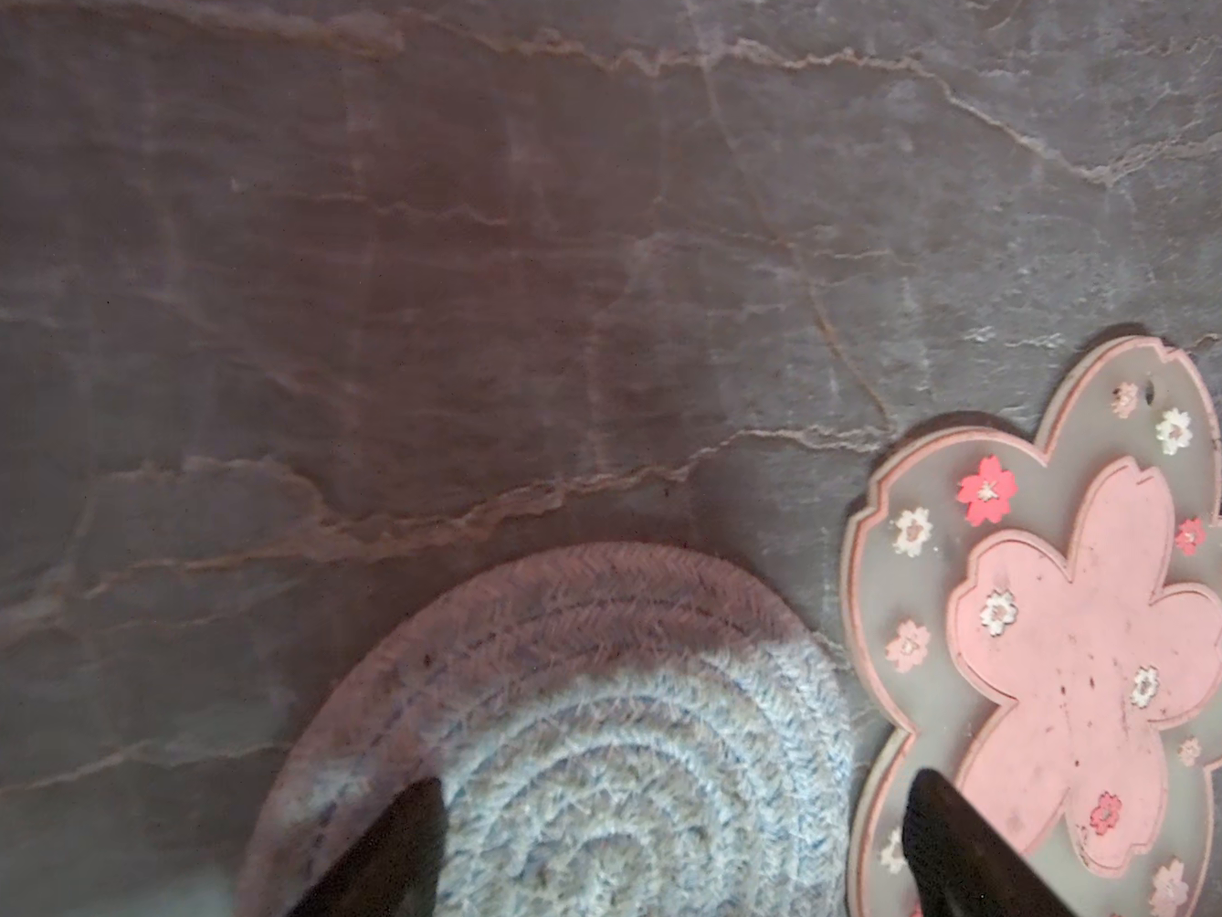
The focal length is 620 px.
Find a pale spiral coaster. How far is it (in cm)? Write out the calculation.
Pixel: (612, 691)
Edges: (280, 774), (849, 774)
Apparent size = 849 - 280 = 569 px
Actual size ≈ 10.0 cm
Depth = focal length × actual size / apparent size = 620 × 10.0 / 569 = 10.9 cm
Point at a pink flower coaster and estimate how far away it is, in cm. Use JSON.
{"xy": [1069, 637], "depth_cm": 14.8}
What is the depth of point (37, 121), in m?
0.081
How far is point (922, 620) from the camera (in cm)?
13.3
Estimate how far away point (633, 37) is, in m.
0.107
